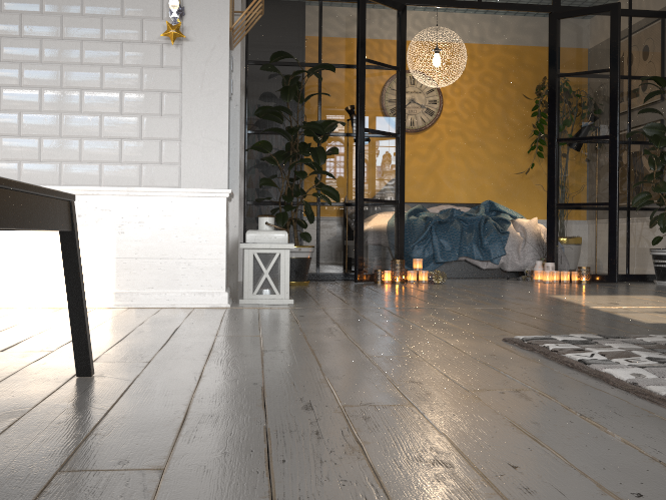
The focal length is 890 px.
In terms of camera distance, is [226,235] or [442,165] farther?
[442,165]

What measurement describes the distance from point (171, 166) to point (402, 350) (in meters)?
2.07

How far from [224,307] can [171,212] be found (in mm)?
542

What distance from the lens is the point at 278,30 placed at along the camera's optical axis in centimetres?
731

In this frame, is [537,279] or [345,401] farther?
[537,279]

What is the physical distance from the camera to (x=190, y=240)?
451 centimetres

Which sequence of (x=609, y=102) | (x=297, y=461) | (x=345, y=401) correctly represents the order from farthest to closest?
(x=609, y=102)
(x=345, y=401)
(x=297, y=461)

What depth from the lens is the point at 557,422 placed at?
171cm

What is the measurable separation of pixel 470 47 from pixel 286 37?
11.5ft

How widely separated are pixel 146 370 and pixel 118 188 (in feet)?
7.29

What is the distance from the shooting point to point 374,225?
7.10 m

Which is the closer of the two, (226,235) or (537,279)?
(226,235)

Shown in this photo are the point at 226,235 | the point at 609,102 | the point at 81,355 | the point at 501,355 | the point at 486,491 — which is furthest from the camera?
the point at 609,102

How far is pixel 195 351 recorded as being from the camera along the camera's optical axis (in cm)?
279

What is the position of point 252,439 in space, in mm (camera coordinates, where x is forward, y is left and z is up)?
(1577, 140, -333)

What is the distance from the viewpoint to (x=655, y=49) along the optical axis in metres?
7.60

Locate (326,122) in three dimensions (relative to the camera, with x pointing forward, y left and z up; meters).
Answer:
(6.85, 0.04, 0.98)

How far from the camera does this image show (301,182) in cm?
734

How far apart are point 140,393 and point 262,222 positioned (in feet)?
9.24

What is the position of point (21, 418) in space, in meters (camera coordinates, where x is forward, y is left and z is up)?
(1.76, 0.60, -0.33)

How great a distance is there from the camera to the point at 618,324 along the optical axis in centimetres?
373

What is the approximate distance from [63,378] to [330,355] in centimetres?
81

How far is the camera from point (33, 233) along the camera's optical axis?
4.44m
